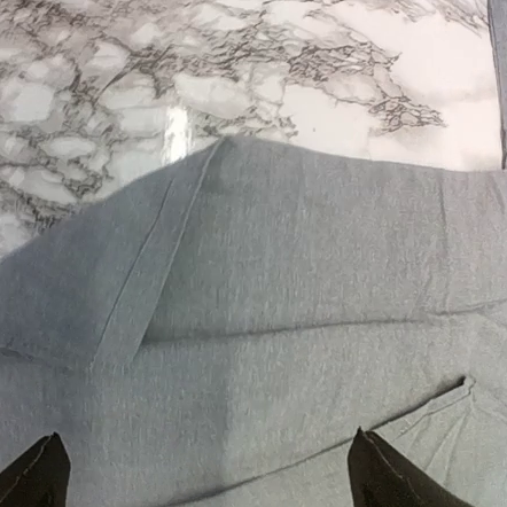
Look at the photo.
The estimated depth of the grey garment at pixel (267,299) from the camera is 19 cm.
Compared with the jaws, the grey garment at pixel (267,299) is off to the right.
